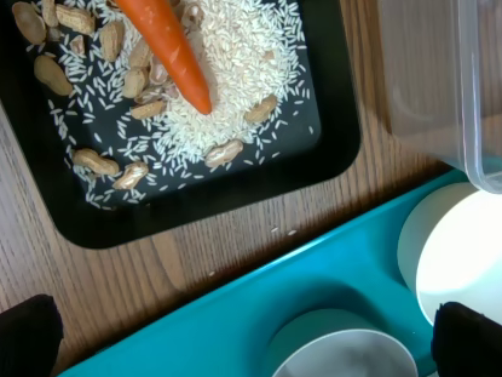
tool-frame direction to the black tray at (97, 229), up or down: down
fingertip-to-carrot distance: 6.5in
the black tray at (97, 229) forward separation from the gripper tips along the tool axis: 5.2in
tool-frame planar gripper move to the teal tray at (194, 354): left by 1.6in, then down by 7.2in
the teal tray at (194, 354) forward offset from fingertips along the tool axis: 5.5in
